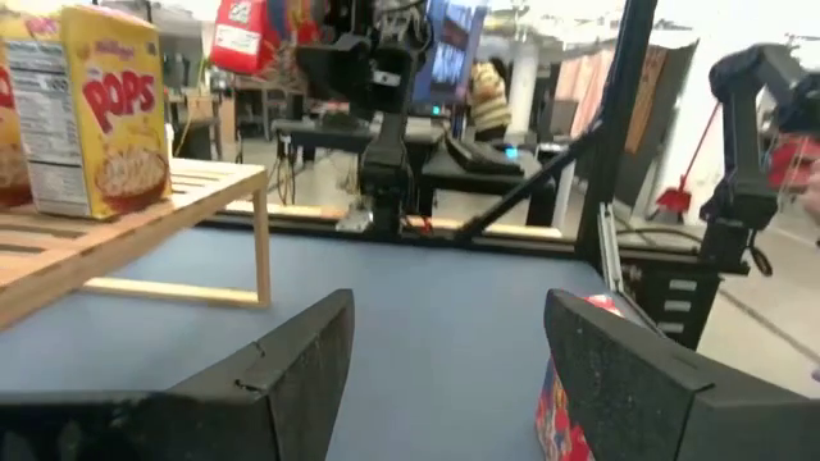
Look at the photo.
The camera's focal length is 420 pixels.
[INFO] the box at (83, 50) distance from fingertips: 258mm
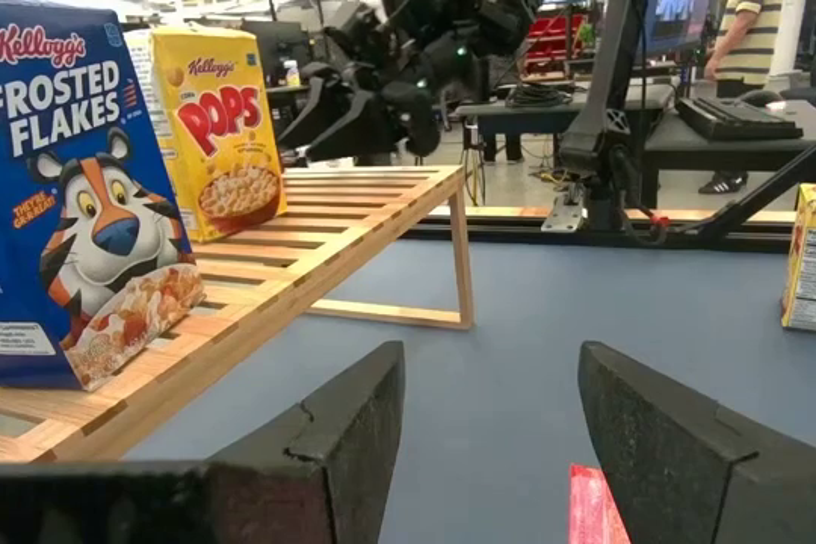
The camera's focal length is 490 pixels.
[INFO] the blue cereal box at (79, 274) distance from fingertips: 144mm
